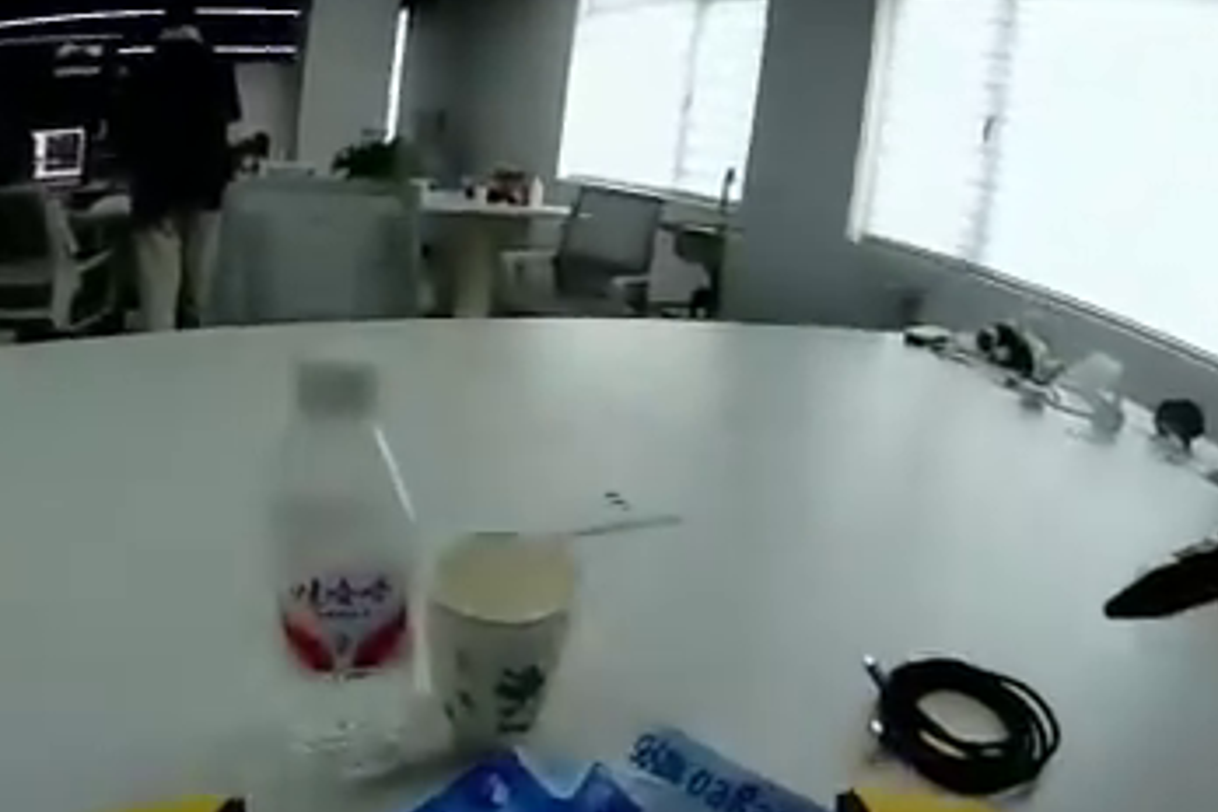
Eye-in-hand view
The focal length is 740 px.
Input: For my lab report, what is the width of the plastic bottle (centimetres)?
Output: 4.8 cm
Input: How far does the camera sit from the plastic bottle (centimetres)?
Output: 23.9 cm
Input: Give the depth of the white paper cup relative to the camera. Give it in centimetres.
Output: 29.6 cm
